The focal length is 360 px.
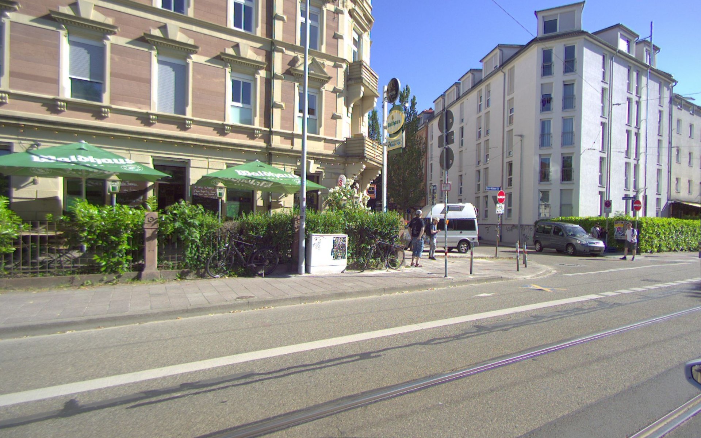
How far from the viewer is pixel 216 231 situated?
9221 millimetres

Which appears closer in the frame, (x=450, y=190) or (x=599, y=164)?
(x=599, y=164)

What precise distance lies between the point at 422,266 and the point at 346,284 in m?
3.72

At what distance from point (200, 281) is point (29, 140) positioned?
28.2 ft

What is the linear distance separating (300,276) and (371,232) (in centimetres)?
284

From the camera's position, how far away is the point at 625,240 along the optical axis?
17662mm

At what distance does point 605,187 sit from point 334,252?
29.3m

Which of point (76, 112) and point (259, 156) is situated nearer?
point (76, 112)

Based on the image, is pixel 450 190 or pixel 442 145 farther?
pixel 450 190

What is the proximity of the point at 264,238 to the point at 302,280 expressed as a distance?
2.07 meters

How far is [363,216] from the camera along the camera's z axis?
36.0 feet

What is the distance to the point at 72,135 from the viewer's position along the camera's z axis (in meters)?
12.0

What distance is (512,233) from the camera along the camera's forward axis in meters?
31.3

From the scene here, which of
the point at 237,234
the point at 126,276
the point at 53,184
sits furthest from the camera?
the point at 53,184

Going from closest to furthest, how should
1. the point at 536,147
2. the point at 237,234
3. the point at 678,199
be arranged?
the point at 237,234, the point at 536,147, the point at 678,199

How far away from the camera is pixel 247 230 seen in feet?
30.1

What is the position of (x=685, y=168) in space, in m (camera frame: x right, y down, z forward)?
(35.62, -5.43, 38.52)

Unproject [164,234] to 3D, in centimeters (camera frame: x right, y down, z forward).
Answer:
(-430, 28, 817)

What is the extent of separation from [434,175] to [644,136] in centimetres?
2230

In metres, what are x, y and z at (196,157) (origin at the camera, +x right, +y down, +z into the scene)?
(-6.07, -2.37, 13.91)

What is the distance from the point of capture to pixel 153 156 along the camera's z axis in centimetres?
1325

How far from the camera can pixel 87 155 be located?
9.40 m

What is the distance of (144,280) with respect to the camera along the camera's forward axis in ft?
25.6
